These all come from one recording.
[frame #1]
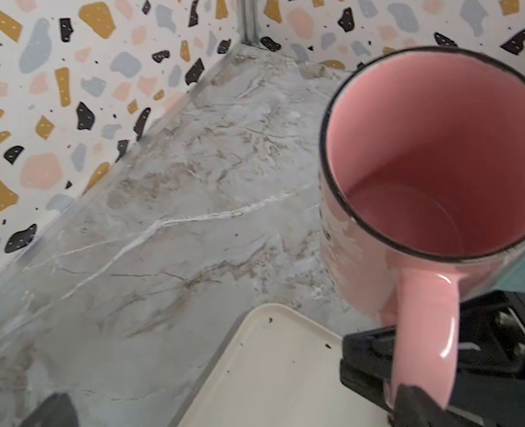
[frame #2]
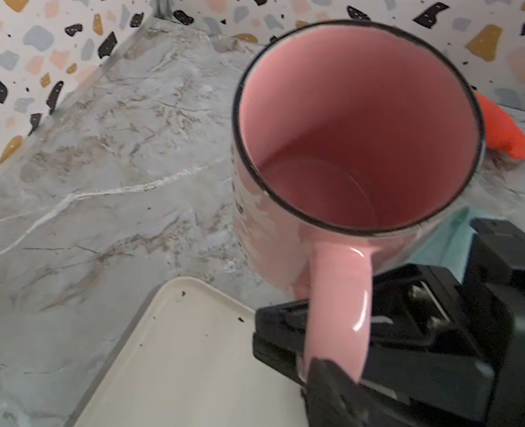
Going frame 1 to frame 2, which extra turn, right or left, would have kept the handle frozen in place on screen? left
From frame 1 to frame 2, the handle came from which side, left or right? right
